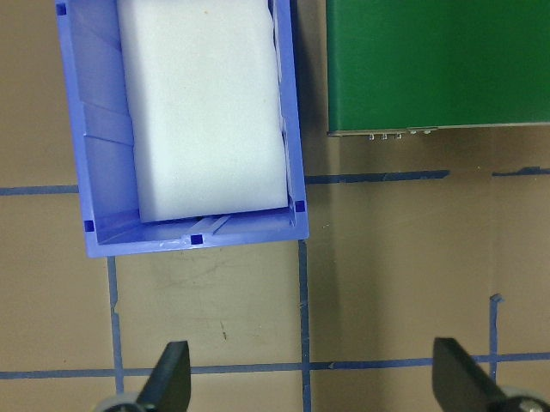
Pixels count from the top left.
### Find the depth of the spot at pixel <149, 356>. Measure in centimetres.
approx. 43.7 centimetres

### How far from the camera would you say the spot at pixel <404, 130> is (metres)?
approx. 0.338 metres

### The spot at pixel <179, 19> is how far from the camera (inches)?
approx. 14.8 inches

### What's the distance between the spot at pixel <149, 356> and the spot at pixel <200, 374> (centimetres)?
approx. 5.9 centimetres

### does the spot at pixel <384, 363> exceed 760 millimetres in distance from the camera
no

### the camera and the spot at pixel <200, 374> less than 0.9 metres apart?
yes

